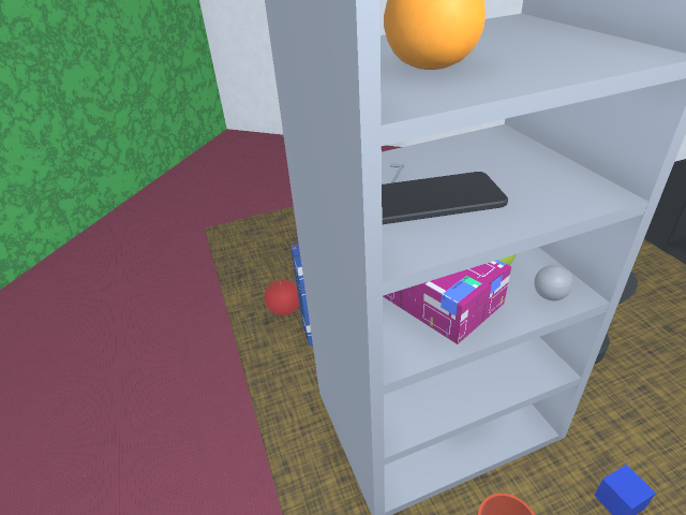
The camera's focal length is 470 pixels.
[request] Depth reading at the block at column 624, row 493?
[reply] 629 mm
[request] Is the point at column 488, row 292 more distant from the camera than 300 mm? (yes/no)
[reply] yes
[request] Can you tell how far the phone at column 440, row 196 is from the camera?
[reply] 496 mm
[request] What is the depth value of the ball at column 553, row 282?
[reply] 547 mm
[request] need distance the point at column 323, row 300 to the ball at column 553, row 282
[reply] 272 mm
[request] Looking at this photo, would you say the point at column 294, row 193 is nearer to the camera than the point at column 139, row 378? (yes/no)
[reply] yes
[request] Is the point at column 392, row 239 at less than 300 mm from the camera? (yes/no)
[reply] no
